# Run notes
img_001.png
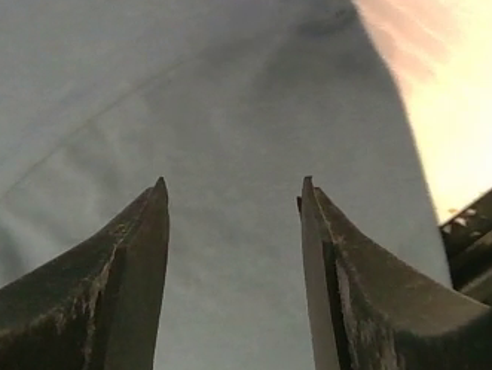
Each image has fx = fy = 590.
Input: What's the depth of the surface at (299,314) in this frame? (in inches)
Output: 9.2
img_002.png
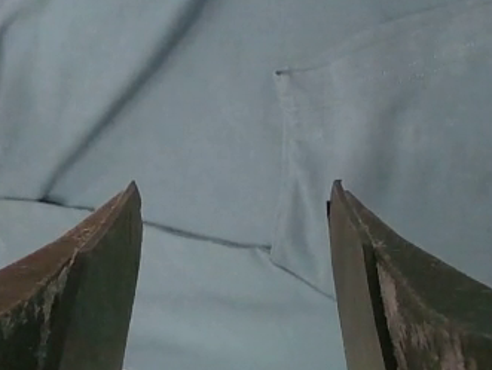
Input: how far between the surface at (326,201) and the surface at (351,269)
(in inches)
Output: 7.5
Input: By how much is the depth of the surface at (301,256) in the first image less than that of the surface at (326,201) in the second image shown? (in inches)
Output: 3.4
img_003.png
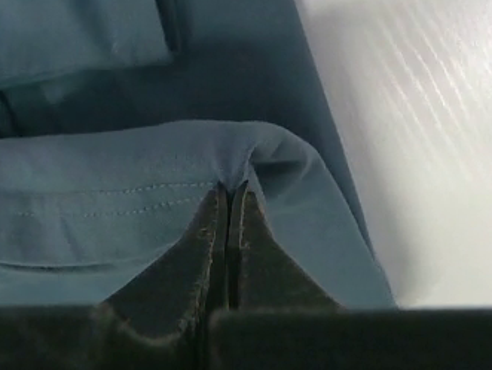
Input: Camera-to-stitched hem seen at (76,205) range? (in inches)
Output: 7.0
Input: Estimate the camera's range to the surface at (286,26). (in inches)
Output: 8.2
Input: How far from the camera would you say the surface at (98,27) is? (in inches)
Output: 8.4
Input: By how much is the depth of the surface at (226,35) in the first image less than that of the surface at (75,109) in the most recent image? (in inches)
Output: 2.4
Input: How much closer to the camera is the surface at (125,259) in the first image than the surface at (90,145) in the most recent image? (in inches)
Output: 2.8
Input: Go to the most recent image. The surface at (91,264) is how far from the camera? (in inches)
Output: 7.2
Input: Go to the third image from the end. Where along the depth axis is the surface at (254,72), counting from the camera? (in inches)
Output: 7.2
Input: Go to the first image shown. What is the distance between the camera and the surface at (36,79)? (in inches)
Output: 7.7
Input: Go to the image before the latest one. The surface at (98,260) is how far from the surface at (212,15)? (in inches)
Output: 9.9
